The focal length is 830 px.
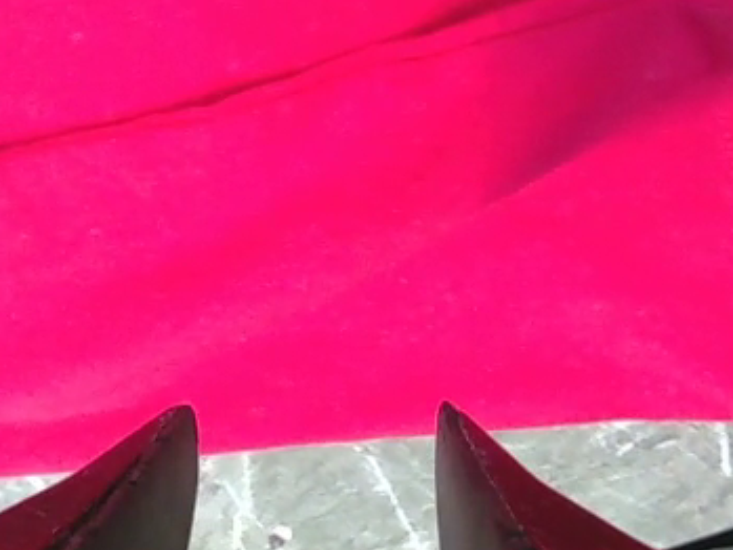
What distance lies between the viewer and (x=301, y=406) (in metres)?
0.236

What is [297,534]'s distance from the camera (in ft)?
0.925

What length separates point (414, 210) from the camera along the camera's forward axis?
0.622 feet

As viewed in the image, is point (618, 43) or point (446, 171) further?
point (446, 171)

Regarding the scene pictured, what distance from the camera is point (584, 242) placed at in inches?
7.46

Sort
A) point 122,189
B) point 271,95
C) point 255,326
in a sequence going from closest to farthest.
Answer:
point 271,95 < point 122,189 < point 255,326

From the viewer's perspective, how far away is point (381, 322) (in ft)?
0.699

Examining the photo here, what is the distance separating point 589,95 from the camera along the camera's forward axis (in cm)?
16.8

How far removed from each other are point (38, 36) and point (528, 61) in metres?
0.103

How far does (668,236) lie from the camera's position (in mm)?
185

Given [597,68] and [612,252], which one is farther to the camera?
[612,252]

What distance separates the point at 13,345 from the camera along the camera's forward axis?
235mm

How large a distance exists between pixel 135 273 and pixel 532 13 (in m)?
0.117

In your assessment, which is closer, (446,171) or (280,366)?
(446,171)

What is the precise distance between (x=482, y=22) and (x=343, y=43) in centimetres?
2.8

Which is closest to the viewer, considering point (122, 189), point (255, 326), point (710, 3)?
point (710, 3)

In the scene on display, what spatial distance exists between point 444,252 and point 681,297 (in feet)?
0.183

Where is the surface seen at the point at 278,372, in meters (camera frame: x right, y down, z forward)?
(-0.025, 0.027, 0.229)

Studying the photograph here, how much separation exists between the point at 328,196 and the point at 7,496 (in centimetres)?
19.1

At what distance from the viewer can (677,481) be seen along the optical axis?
0.778 ft

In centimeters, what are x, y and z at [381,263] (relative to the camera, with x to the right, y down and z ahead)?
(0.3, -0.3, 20.1)

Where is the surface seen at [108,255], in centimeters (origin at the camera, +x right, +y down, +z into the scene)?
(-6.6, -0.5, 21.1)

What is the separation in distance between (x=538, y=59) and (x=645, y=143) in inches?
1.16
